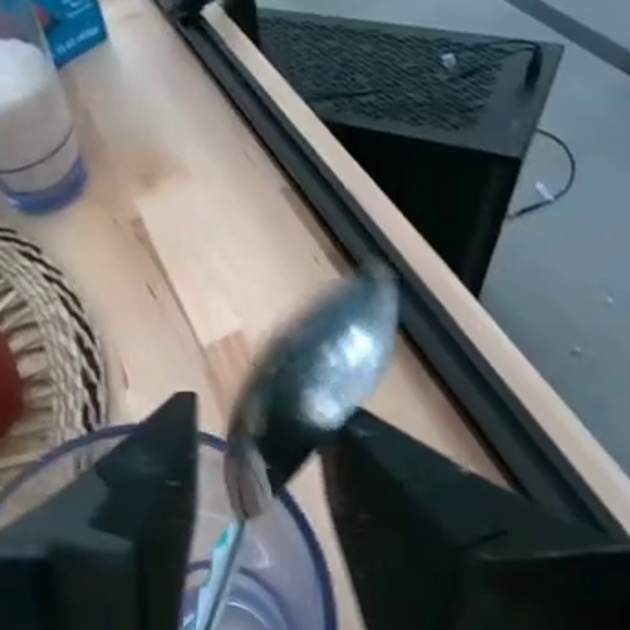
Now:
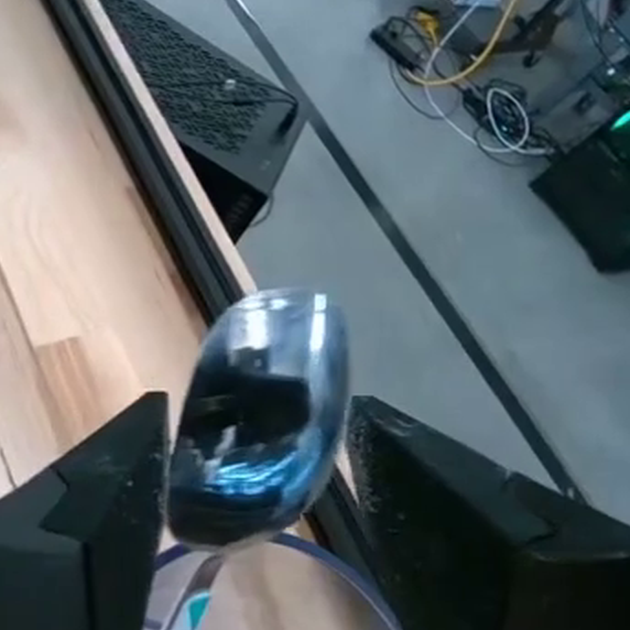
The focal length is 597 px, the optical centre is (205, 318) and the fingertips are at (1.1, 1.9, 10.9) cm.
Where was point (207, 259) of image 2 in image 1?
[358, 233]
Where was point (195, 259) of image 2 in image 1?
[346, 236]
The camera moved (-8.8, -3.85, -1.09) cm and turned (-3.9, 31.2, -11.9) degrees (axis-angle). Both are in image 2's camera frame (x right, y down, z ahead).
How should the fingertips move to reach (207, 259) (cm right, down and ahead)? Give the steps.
Same point in image 1: (358, 233)
Lens distortion: small
Without the rotation = (358, 233) rotated by (3.9, -31.2, 11.9) degrees = (46, 189)
Shift in x = 46 - 207 = -161 px
Pixels from centre = 46 - 205 = -159 px
Depth = (focal length * move right - pixels from centre * move ahead) / shift = (597 * (-8.8) - (-159) * (-1.09)) / (-161) = (-5253.6 - 173.31) / (-161) = -5426.91 / (-161) = 33.7 cm
Right of the camera = (x - centre x) * depth / focal length = (207 - 205) * 33.7 / 597 = 0.1 cm
Down from the camera = (y - centre y) * depth / focal length = (259 - 318) * 33.7 / 597 = -3.3 cm
From the fingertips = (right, down, depth) - fingertips = (0.1, -3.3, 33.7) - (1.1, 1.9, 10.9) = (-1.0, -5.2, 22.8) cm
Between the fingers? no
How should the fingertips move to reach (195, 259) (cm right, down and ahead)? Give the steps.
Same point in image 1: (346, 236)
Lens distortion: small
Without the rotation = (346, 236) rotated by (3.9, -31.2, 11.9) degrees = (33, 189)
Shift in x = 33 - 195 = -162 px
Pixels from centre = 33 - 205 = -172 px
Depth = (focal length * move right - pixels from centre * move ahead) / shift = (597 * (-8.8) - (-172) * (-1.09)) / (-162) = (-5253.6 - 187.48) / (-162) = -5441.08 / (-162) = 33.6 cm
Right of the camera = (x - centre x) * depth / focal length = (195 - 205) * 33.6 / 597 = -0.6 cm
Down from the camera = (y - centre y) * depth / focal length = (259 - 318) * 33.6 / 597 = -3.3 cm
From the fingertips = (right, down, depth) - fingertips = (-0.6, -3.3, 33.6) - (1.1, 1.9, 10.9) = (-1.7, -5.2, 22.7) cm
Between the fingers? no
